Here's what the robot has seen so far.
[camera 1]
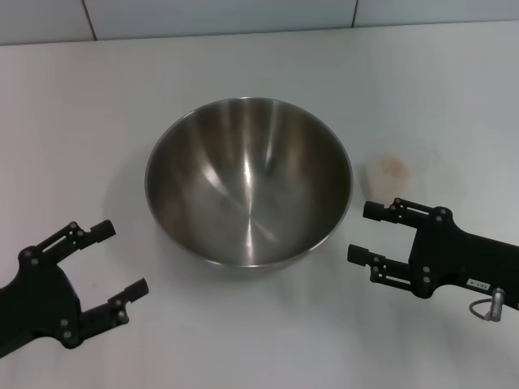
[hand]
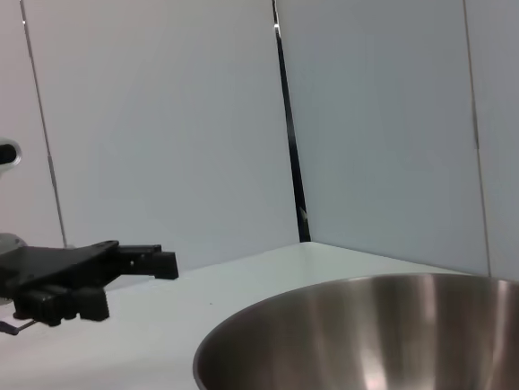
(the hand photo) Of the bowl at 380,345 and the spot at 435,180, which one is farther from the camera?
spot at 435,180
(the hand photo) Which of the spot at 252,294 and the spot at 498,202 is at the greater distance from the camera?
spot at 252,294
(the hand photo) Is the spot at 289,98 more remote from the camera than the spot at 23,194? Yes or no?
Yes.
